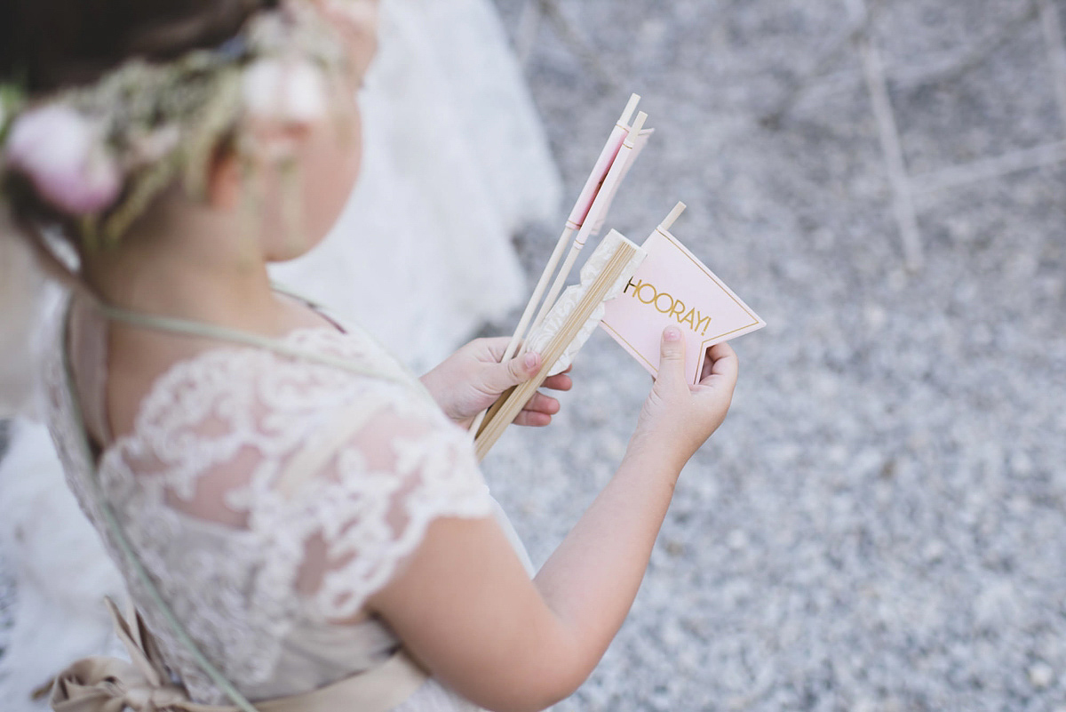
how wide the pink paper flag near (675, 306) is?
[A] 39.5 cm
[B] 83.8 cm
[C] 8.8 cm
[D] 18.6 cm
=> [C]
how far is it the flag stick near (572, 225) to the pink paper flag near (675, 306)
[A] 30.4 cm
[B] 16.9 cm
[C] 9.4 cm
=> [C]
